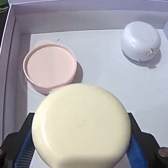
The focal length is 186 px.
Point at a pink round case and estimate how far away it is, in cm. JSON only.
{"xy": [50, 69], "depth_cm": 19.7}
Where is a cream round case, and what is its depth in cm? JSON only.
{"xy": [81, 130], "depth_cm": 8.6}
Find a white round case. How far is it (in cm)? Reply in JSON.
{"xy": [140, 42], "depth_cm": 20.5}
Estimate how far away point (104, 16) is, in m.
0.238
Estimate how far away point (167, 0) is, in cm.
22.4
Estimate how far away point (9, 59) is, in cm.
18.6
